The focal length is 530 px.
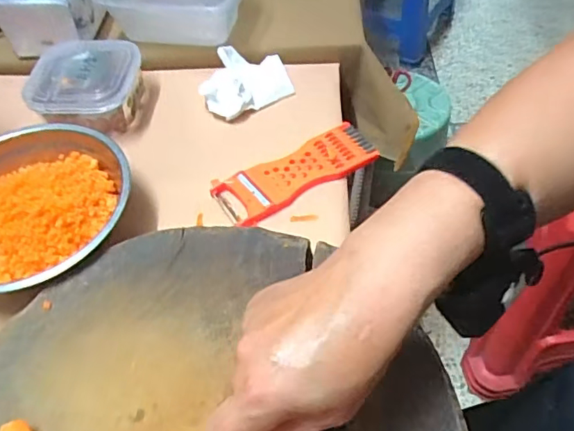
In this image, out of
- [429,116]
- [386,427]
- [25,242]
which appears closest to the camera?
[386,427]

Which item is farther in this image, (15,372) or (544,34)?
(544,34)

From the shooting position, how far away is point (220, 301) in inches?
16.23

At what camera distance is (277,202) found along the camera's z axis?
512 mm

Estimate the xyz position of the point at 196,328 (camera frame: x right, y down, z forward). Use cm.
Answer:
(-6.8, 8.5, 40.2)

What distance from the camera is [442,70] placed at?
1.833 meters

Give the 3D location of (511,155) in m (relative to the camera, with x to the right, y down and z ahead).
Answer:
(0.123, -0.033, 0.286)

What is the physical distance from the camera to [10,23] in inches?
24.32

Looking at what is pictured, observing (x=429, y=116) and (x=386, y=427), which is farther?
(x=429, y=116)

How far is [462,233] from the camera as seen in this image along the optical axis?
0.894 feet

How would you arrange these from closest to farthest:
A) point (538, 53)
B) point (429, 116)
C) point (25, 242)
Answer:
1. point (25, 242)
2. point (429, 116)
3. point (538, 53)

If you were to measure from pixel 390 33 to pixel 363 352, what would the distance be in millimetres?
1734

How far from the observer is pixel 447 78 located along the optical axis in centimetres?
179.6

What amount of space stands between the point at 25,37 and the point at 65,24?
5.7cm

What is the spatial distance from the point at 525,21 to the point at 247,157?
1.831 m

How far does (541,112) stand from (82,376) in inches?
13.68

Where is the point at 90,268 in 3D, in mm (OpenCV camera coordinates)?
(-160, 43, 438)

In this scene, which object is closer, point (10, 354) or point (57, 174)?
point (10, 354)

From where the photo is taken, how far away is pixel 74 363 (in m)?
0.391

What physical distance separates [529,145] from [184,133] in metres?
0.384

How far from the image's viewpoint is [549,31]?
191.4 cm

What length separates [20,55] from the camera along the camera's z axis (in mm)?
654

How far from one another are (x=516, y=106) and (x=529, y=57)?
1.750 m
